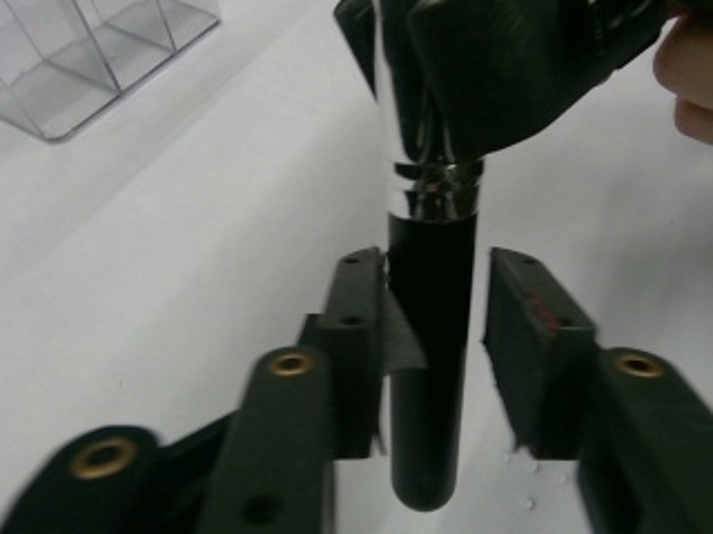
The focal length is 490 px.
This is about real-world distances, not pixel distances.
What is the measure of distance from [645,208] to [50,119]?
0.922 ft

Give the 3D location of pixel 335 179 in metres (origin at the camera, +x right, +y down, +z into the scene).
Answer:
(-0.010, -0.041, 0.229)

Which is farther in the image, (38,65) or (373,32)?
(38,65)

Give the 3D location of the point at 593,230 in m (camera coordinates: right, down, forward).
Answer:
(0.107, -0.017, 0.210)

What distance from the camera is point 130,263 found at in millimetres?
205

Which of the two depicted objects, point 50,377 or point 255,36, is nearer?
point 50,377

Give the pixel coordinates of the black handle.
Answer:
[431,368]

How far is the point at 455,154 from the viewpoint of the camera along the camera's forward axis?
71mm

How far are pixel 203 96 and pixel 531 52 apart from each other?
0.763 ft

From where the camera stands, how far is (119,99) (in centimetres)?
25.8

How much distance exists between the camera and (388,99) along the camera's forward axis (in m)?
0.07

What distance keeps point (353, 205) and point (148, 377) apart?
0.354 feet

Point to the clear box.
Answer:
(61, 56)

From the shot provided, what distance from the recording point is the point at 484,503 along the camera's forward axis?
0.15 m

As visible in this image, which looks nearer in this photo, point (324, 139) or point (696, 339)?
point (696, 339)

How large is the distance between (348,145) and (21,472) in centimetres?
18.2

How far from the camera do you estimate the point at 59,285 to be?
200 mm

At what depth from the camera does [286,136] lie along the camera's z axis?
0.803 feet

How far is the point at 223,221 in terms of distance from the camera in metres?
0.22
